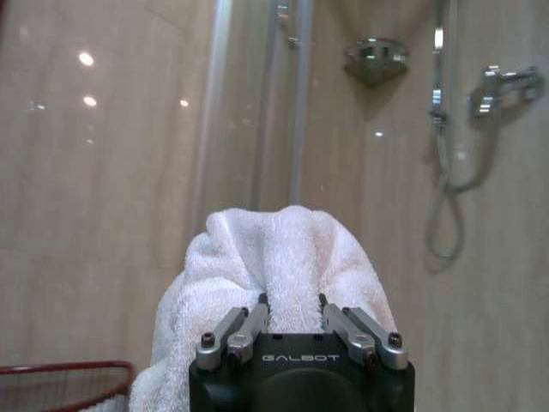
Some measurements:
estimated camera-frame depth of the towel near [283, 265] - 20.3 centimeters.
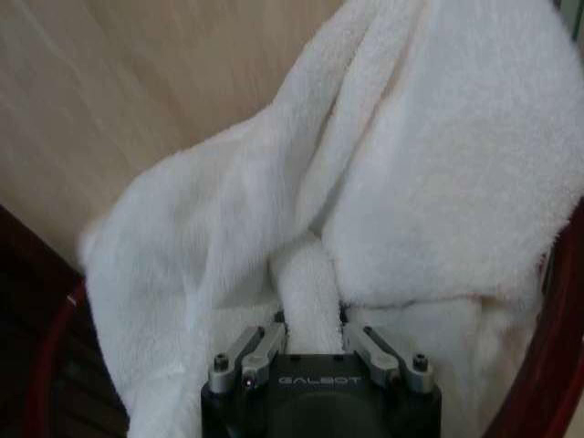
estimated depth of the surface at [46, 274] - 25.5 centimeters.
